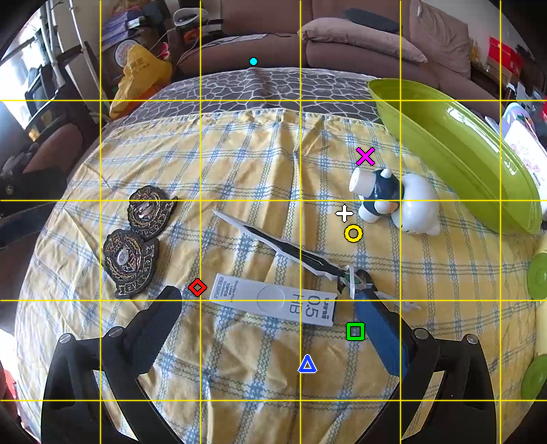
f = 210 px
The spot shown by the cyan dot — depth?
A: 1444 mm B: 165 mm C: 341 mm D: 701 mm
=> D
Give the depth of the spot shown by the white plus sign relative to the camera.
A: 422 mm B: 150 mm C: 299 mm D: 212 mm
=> B
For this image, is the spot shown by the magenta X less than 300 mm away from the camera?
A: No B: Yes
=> B
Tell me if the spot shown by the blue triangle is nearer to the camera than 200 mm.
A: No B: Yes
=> B
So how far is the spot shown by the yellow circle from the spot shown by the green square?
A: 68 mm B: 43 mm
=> A
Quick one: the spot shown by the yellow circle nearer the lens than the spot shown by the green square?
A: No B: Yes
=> A
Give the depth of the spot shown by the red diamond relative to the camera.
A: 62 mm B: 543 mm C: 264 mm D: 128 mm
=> D
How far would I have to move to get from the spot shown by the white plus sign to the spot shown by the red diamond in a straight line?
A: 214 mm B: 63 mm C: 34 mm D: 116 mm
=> D
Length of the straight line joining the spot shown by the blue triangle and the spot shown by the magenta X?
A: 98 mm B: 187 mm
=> B
